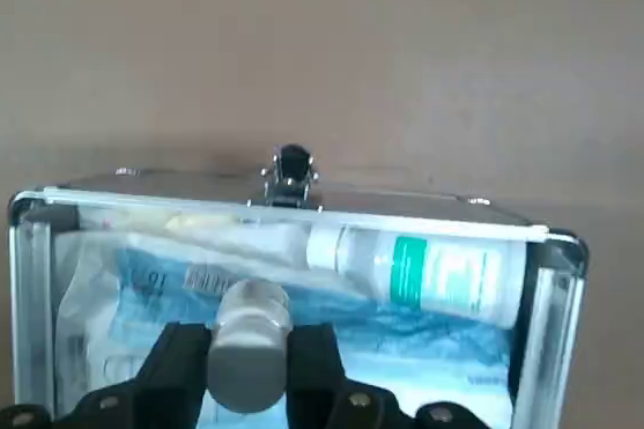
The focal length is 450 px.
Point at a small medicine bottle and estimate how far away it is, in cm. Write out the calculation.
Pixel: (248, 327)
Endpoints: (211, 342), (286, 350)
Span in pixels = √((286 − 211)² + (350 − 342)²) = 75 px
Actual span ≈ 2.1 cm
Distance from the camera = focal length × actual span / span in pixels = 450 × 2.1 / 75 = 12.6 cm
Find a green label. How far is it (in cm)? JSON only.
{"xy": [424, 271], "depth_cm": 20.3}
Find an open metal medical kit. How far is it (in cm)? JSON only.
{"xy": [28, 271], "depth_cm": 21.0}
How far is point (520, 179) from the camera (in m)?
0.293
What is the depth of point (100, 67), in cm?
31.0
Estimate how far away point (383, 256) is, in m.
0.208
